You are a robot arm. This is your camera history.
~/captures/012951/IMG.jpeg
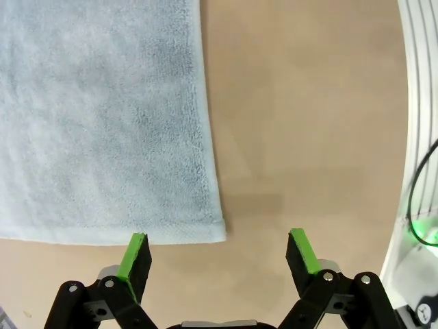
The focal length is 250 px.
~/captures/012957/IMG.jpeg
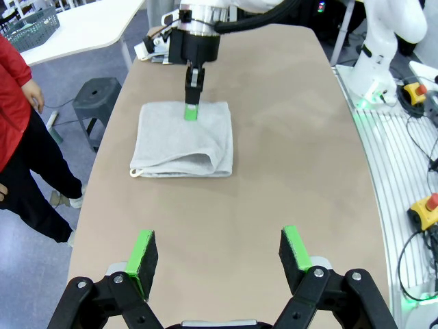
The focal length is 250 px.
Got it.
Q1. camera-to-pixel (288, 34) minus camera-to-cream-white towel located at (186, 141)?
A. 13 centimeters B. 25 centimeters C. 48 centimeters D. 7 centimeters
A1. B

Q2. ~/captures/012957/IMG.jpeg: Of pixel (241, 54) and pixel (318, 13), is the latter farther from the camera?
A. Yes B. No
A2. A

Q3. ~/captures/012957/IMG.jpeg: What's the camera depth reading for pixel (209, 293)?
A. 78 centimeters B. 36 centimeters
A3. B

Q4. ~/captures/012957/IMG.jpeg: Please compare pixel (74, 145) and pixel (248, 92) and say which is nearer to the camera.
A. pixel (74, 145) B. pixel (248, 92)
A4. B

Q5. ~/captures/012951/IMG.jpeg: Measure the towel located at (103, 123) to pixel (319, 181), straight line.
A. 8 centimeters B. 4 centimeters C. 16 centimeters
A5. C

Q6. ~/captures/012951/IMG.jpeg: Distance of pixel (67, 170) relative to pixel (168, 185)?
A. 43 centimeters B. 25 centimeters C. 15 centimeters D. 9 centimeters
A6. D

